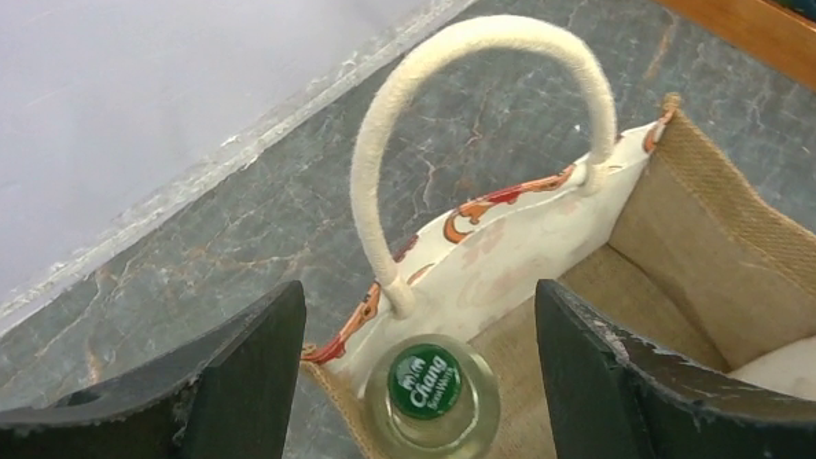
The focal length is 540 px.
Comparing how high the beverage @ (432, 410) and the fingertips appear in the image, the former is lower.
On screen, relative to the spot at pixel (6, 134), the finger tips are lower.
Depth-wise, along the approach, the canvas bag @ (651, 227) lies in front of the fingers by 0.114m.
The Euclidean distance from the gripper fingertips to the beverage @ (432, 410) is 0.059m.
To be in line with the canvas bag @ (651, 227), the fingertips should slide 0.134m to the right.
